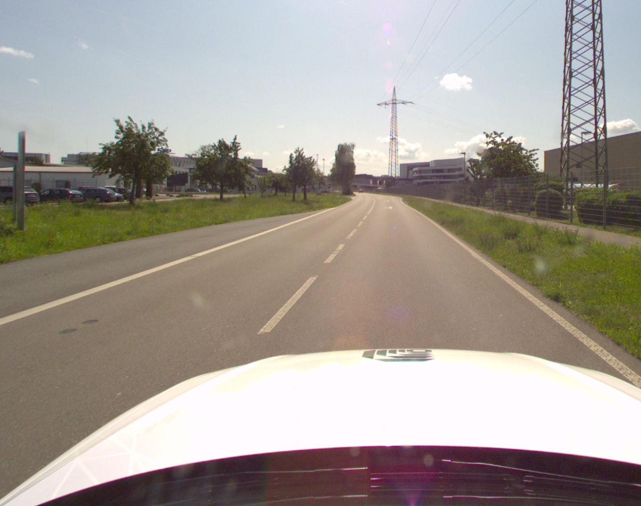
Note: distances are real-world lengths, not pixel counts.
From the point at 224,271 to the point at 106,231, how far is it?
8.28 meters

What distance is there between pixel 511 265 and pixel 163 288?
6078mm

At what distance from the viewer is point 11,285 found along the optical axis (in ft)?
27.4

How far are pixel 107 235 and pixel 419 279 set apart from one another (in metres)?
12.2

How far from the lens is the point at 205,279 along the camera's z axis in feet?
26.6

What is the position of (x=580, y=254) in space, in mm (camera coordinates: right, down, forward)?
(5376, 88, 8131)

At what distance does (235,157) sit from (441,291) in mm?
41102

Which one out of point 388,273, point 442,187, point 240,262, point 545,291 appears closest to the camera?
point 545,291

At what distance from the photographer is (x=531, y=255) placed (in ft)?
27.9

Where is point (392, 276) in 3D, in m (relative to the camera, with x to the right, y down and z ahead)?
(1.29, 0.40, 7.47)

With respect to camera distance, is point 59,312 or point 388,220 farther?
point 388,220

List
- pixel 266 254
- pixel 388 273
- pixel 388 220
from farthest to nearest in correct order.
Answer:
pixel 388 220, pixel 266 254, pixel 388 273

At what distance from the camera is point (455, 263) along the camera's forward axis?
842cm

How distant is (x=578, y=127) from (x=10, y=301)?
37.4 metres

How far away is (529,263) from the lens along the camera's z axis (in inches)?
294

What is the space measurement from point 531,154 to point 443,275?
26182mm

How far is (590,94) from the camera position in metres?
30.9

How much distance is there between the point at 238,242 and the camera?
535 inches

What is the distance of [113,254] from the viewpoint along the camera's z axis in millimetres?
11763

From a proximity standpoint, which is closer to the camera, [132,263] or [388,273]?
[388,273]

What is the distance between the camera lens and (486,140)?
31034 millimetres

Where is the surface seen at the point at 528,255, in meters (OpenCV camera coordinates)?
(4.37, 0.08, 8.45)

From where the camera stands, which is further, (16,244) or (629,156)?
(629,156)
